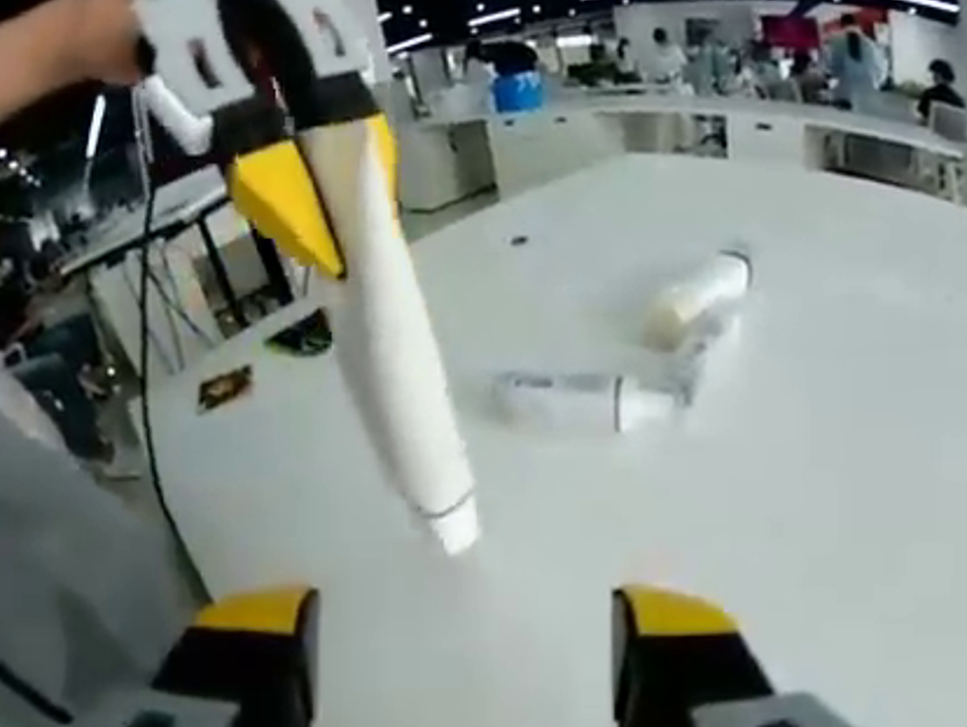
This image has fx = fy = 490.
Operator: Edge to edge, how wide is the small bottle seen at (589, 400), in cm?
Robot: Approx. 3.5 centimetres
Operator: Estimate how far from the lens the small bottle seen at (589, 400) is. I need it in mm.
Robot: Approx. 291 millimetres
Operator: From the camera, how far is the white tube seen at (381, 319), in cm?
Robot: Approx. 15.1 centimetres
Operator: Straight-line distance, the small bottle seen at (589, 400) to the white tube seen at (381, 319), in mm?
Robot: Approx. 178 millimetres
